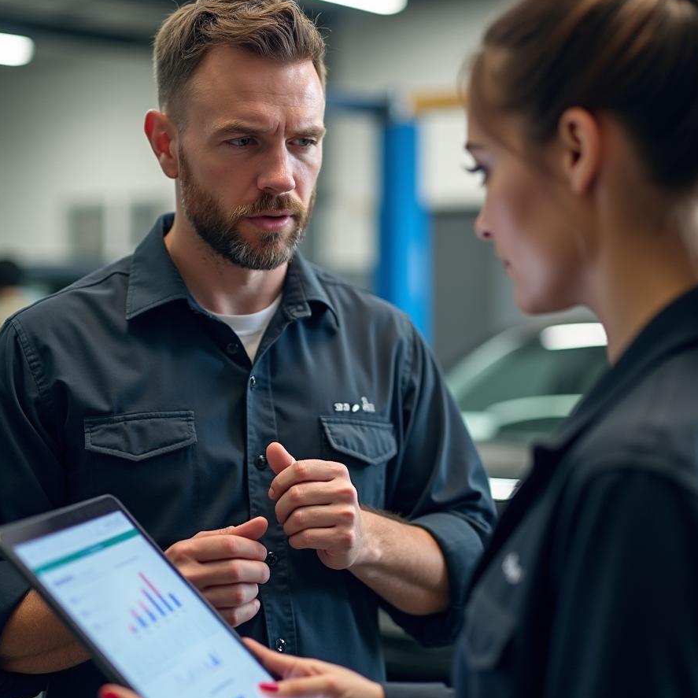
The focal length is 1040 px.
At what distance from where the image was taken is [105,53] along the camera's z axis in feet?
37.3

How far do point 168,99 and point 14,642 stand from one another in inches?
35.2

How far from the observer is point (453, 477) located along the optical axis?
70.9 inches

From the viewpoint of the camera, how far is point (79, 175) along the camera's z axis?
1262 cm

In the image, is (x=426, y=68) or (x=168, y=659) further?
(x=426, y=68)

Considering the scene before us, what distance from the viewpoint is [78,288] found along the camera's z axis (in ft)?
5.53

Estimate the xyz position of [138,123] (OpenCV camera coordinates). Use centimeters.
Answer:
(-237, -254, 1177)

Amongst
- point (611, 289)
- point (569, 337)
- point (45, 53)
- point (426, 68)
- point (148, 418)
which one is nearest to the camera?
point (611, 289)

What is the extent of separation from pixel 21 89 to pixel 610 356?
13.2 m

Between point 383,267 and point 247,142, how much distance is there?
3.46 m

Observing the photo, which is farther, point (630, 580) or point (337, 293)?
point (337, 293)

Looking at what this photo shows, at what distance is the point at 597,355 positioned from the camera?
3746mm

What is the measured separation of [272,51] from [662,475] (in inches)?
42.8

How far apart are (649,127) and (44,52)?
1211 cm

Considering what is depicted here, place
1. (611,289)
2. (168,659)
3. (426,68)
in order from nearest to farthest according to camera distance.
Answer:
1. (611,289)
2. (168,659)
3. (426,68)

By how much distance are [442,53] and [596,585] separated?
8.73 m

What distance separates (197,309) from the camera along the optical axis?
5.45ft

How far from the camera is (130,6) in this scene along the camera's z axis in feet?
33.4

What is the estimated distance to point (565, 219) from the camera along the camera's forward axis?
976mm

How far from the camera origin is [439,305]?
9256 millimetres

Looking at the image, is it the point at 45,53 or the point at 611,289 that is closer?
the point at 611,289

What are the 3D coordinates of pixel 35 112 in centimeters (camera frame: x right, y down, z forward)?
(-388, -294, 1301)

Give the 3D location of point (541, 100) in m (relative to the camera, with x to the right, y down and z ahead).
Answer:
(0.18, -0.23, 0.97)
